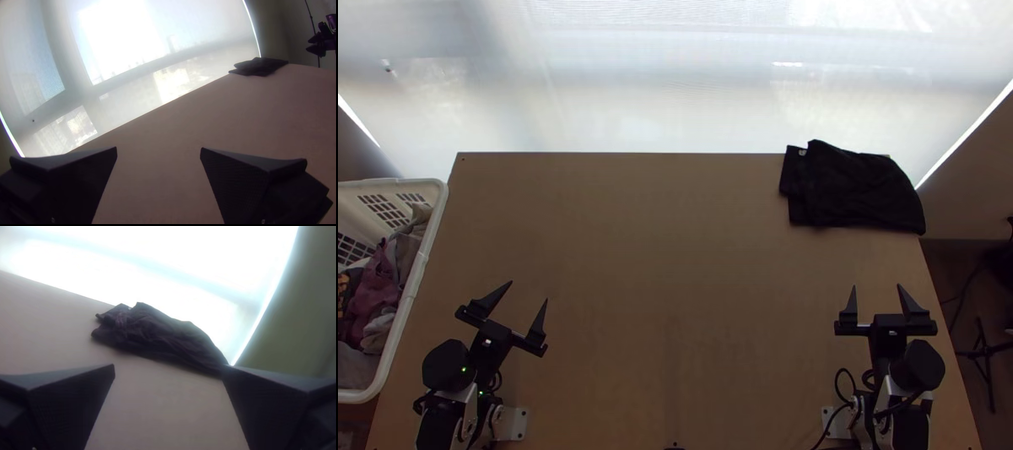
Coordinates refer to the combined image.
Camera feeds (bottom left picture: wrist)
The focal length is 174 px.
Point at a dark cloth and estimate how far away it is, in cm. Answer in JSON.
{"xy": [161, 334], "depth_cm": 41.0}
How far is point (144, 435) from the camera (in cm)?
18.9
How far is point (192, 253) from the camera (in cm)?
61.1
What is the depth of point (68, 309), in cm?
39.9
